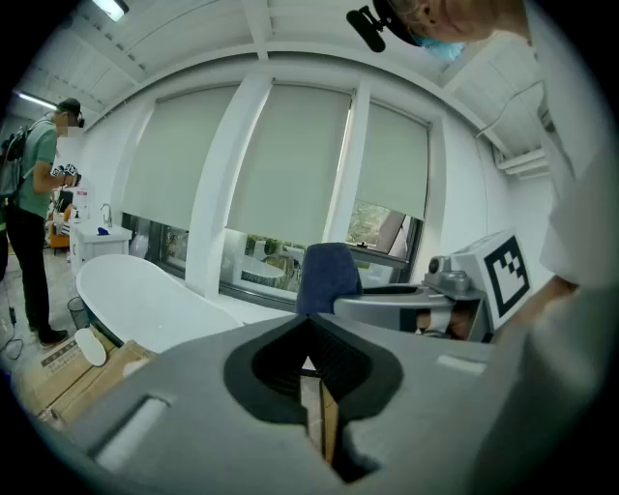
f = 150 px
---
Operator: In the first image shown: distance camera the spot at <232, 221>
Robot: 1.071 metres
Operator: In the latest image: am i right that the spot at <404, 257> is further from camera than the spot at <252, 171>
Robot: Yes
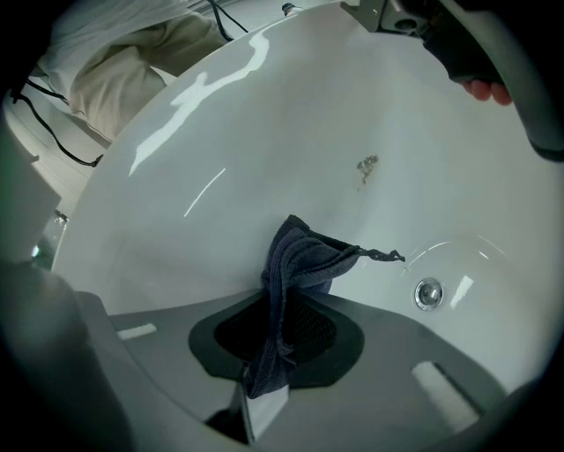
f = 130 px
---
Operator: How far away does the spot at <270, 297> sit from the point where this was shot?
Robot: 0.097 metres
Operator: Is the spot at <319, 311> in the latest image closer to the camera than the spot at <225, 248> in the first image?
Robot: Yes
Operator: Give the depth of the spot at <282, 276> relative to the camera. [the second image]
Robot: 0.100 metres
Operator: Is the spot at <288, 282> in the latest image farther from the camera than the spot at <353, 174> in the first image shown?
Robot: No
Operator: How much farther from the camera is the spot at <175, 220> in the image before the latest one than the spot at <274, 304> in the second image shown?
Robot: 0.946 metres
